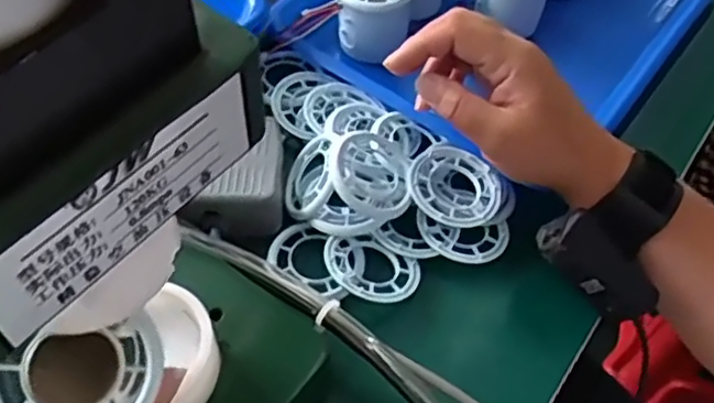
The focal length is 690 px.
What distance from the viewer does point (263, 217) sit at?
416mm

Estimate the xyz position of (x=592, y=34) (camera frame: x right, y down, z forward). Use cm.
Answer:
(21.9, -15.5, 64.0)

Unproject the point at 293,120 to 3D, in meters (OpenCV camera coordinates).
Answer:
(-0.043, -0.055, 0.468)

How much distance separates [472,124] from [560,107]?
49 millimetres

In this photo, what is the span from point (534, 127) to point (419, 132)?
0.351 ft

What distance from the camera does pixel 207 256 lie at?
1.198 feet

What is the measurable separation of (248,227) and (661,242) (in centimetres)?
23.9

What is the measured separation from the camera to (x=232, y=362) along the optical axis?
1.110ft

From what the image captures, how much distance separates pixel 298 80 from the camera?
48.5 cm

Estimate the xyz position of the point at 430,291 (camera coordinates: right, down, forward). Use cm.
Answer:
(4.3, 5.2, 40.3)

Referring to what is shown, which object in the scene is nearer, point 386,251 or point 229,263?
point 229,263

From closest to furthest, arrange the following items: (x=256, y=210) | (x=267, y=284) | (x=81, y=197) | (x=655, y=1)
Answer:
1. (x=81, y=197)
2. (x=267, y=284)
3. (x=256, y=210)
4. (x=655, y=1)

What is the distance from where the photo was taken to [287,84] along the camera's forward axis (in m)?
0.482

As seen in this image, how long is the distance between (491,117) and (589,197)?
0.245 feet

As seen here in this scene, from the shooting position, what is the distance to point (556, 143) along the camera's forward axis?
375mm

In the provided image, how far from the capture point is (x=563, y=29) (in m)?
0.612

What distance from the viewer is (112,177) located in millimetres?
153

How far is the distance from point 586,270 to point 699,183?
56.1 cm

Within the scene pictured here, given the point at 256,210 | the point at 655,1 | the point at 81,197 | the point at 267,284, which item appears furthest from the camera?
the point at 655,1

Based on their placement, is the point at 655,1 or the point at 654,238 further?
the point at 655,1

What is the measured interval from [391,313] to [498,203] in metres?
0.097

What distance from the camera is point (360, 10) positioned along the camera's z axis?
47.2cm

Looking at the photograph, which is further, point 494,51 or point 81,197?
point 494,51
